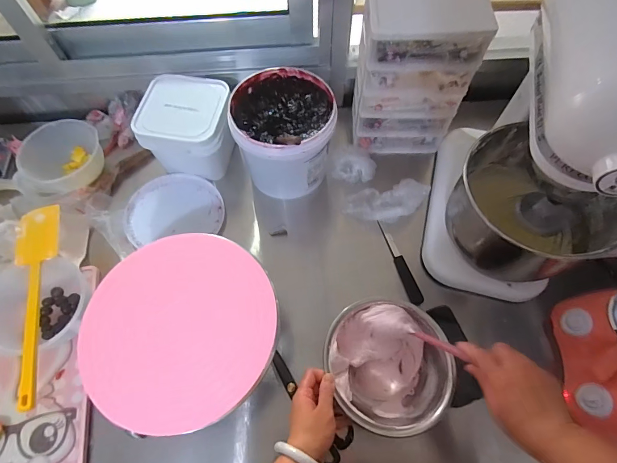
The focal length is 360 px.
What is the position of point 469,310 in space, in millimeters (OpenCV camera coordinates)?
(329, 161, 726)

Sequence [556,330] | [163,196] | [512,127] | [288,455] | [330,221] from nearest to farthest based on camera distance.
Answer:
1. [288,455]
2. [512,127]
3. [556,330]
4. [163,196]
5. [330,221]

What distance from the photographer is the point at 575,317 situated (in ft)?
1.950

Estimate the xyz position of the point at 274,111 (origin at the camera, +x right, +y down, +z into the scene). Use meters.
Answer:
(-0.066, -0.230, 0.683)

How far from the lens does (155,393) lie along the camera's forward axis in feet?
1.617

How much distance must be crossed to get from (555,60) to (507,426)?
0.440 meters

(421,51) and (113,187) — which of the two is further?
(113,187)

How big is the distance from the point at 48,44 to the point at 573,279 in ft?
3.857

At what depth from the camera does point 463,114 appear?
44.70 inches

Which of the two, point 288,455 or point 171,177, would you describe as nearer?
point 288,455

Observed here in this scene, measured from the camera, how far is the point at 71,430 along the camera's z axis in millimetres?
568

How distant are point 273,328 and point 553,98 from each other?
0.469 metres

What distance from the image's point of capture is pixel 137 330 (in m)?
0.514

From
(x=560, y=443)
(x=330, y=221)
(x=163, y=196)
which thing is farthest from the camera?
(x=330, y=221)

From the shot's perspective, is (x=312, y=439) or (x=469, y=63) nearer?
(x=312, y=439)

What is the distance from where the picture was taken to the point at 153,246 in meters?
0.545

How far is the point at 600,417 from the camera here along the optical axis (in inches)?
20.72

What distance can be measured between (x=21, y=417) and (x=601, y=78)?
3.063ft

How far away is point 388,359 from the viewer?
0.576 m

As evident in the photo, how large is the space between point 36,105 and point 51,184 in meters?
0.243

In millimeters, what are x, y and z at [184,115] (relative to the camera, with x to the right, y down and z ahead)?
(-244, -228, 700)

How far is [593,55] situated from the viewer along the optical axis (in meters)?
0.403

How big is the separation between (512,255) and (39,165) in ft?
3.025
